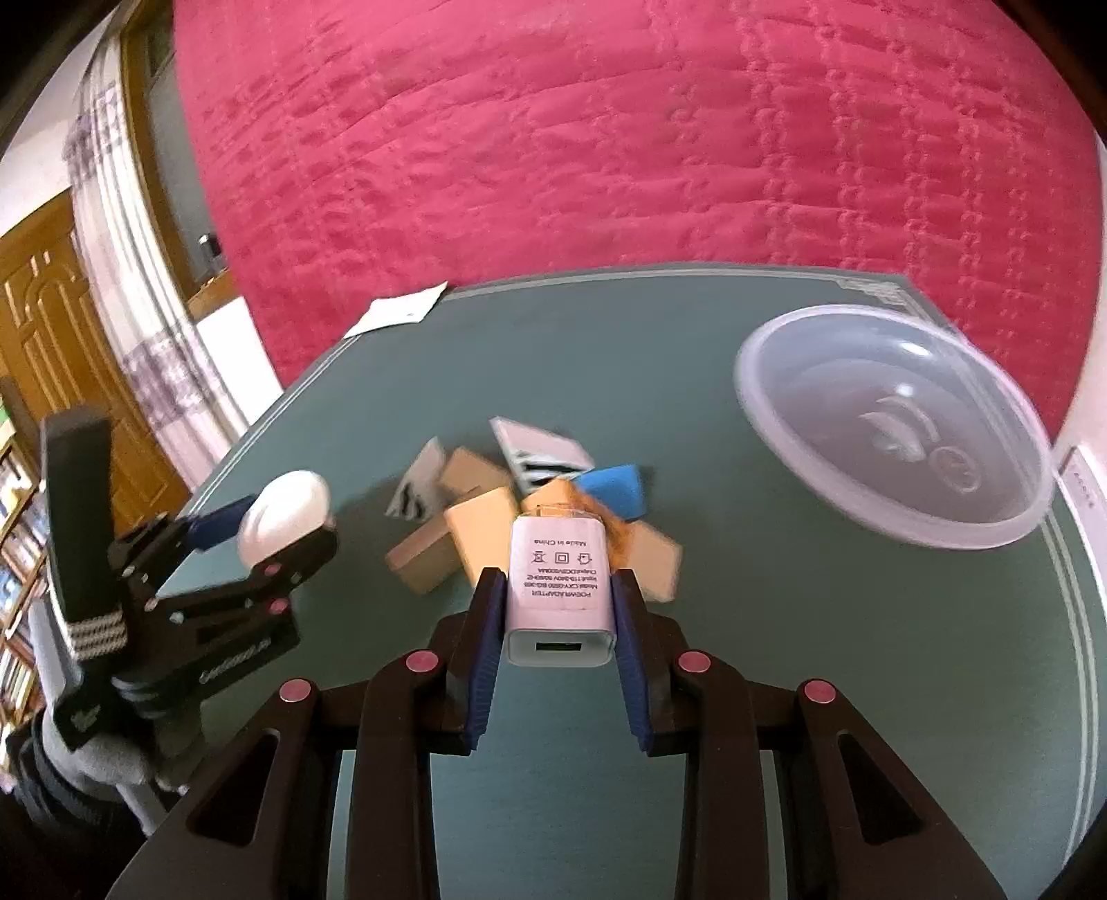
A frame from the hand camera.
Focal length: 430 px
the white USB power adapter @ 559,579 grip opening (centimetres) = 2.7
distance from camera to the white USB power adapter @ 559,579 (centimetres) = 11.1
